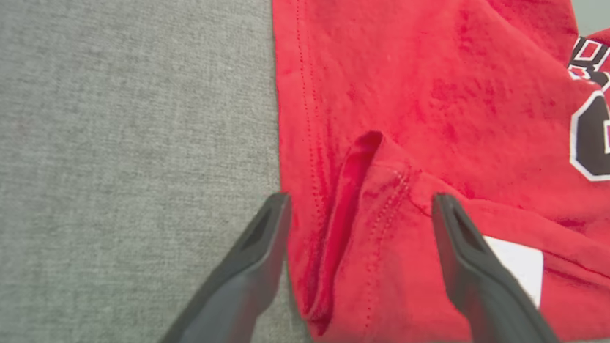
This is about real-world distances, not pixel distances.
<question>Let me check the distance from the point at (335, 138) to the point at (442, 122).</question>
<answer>approx. 54 millimeters</answer>
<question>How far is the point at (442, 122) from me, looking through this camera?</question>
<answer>approx. 159 millimeters</answer>
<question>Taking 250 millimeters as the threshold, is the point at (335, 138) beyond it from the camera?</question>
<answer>nope</answer>
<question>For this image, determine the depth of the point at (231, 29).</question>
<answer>approx. 161 millimeters</answer>
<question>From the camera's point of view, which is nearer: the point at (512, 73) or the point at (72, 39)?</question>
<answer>the point at (72, 39)</answer>
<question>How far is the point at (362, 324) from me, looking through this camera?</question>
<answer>approx. 108 millimeters</answer>
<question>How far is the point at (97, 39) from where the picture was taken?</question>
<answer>approx. 137 millimeters</answer>
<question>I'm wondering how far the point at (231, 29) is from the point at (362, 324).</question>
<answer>approx. 130 millimeters</answer>
